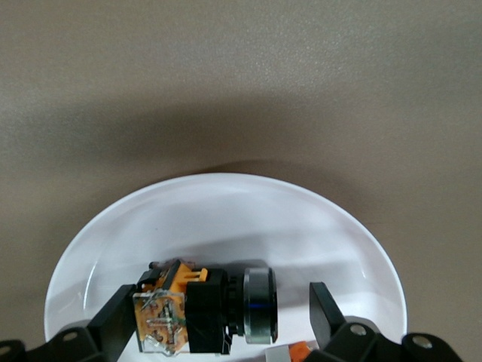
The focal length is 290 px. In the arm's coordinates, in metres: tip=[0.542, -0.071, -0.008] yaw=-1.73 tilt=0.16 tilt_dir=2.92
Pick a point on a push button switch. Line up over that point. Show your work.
Push button switch: at (204, 317)
Where the gripper would land: (223, 288)
Offset right in the picture ≈ -0.007 m
Offset up in the picture ≈ 0.005 m (measured parallel to the ground, though from here the point appears below the landing spot)
Picture right, in the arm's axes = (cos(yaw), sin(yaw)) = (cos(-1.73), sin(-1.73)) = (-0.159, -0.987)
Picture up, in the arm's axes = (-sin(yaw), cos(yaw)) = (0.987, -0.159)
Move = offset right * picture right + offset up * picture up = -0.007 * (-0.159, -0.987) + 0.005 * (0.987, -0.159) = (0.006, 0.006) m
New position = tip + move = (0.542, -0.071) + (0.006, 0.006) = (0.548, -0.065) m
Distance to move = sqrt(0.006^2 + 0.006^2) = 0.008 m
Lined up to begin with (within 0.02 m)? 0.008 < 0.02, so yes
